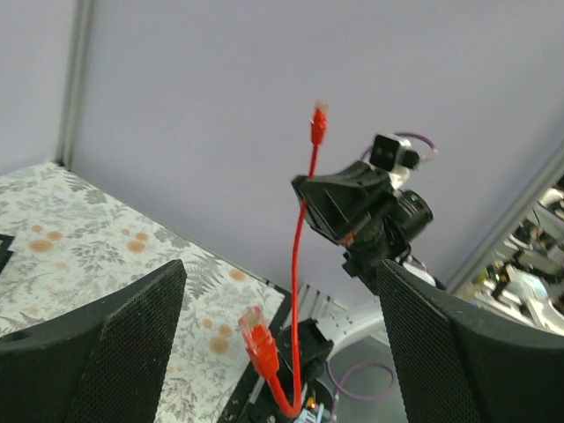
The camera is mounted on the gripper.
how far behind the point at (172, 382), depth-wise, is the point at (127, 221)? Answer: The point at (127, 221) sits 28.9 centimeters further back.
I need to know which is nearer the camera, the point at (510, 36) or the point at (84, 169). Answer: It's the point at (510, 36).
How far away does the point at (508, 45) sit from the point where this was shot? Answer: I'd estimate 65.8 centimeters.
Report the depth value at the point at (11, 117). Answer: That's 83.4 centimeters.
For this image, determine the depth of the point at (372, 18). Answer: It's about 70.7 centimeters away.
Say how far the point at (372, 18) is from the point at (84, 169). Answer: That's roughly 82.4 centimeters.
Calculate the distance from the point at (508, 45) to the point at (510, 36). Answer: About 1.4 centimeters.
